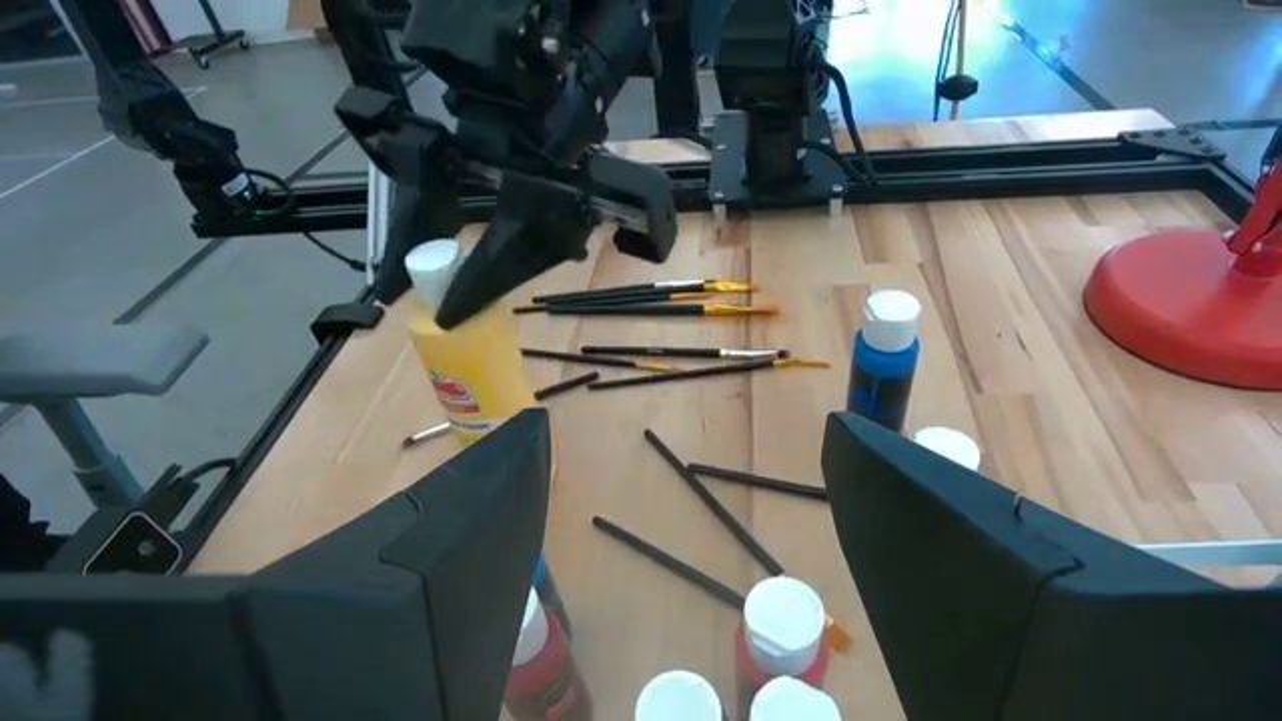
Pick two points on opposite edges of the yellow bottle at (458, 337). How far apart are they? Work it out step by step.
True size ≈ 4.7 cm
Endpoints: (418, 356), (508, 315)
Apparent size = √((508 − 418)² + (356 − 315)²) = 99 px
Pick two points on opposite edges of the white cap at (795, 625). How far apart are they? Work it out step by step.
True size ≈ 2.5 cm
Endpoints: (746, 625), (824, 625)
Apparent size = 824 − 746 = 78 px
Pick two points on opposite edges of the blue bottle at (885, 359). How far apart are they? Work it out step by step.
True size ≈ 3.2 cm
Endpoints: (853, 354), (916, 364)
Apparent size = √((916 − 853)² + (364 − 354)²) = 64 px
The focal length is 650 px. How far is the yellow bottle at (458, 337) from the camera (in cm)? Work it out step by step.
Depth = focal length × true size / apparent size = 650 × 4.7 / 99 = 30.9 cm
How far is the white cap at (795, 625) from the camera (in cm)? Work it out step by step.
Depth = focal length × true size / apparent size = 650 × 2.5 / 78 = 20.8 cm
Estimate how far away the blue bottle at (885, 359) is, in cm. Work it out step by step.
Depth = focal length × true size / apparent size = 650 × 3.2 / 64 = 32.5 cm
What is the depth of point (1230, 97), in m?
2.539
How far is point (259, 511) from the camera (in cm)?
40.9
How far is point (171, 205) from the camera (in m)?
2.824
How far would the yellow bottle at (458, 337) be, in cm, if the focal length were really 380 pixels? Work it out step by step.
Depth = focal length × true size / apparent size = 380 × 4.7 / 99 = 18.0 cm
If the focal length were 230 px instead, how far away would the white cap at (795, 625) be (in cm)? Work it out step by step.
Depth = focal length × true size / apparent size = 230 × 2.5 / 78 = 7.4 cm
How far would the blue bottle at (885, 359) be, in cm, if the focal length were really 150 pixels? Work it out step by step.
Depth = focal length × true size / apparent size = 150 × 3.2 / 64 = 7.5 cm
